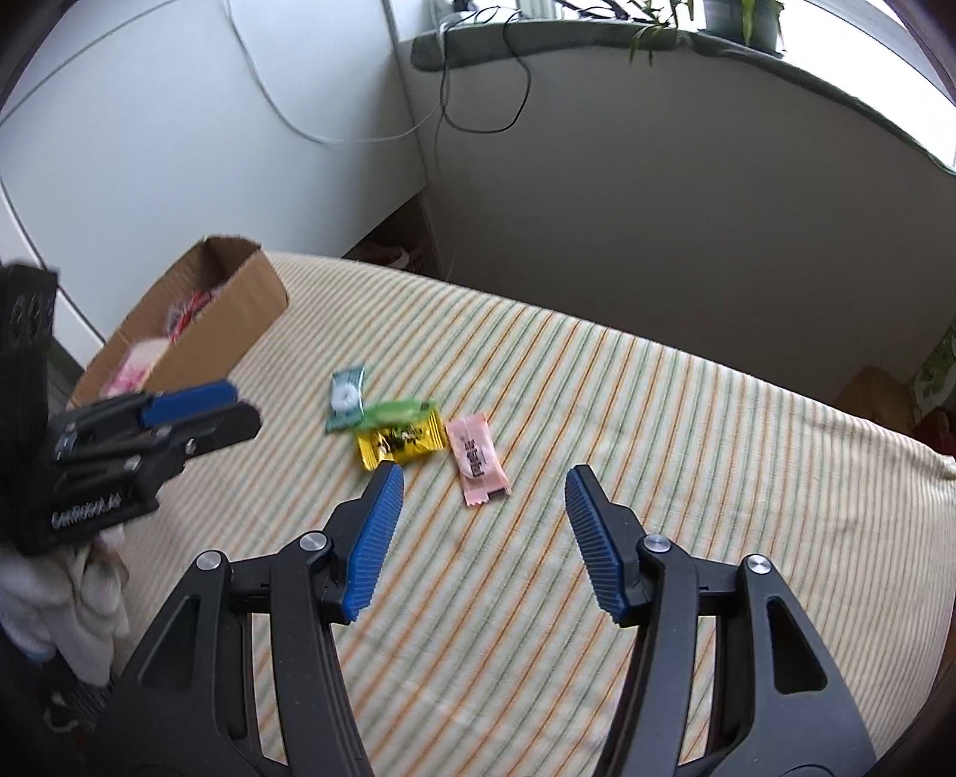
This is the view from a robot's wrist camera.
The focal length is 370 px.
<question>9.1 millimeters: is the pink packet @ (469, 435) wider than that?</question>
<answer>yep</answer>
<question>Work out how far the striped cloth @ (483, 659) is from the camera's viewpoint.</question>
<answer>12.7 centimeters</answer>
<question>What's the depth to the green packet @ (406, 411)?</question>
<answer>19.9 centimeters</answer>
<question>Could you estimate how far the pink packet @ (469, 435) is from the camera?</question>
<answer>19.1 centimeters</answer>
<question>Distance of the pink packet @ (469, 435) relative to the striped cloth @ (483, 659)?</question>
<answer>11.4 centimeters</answer>
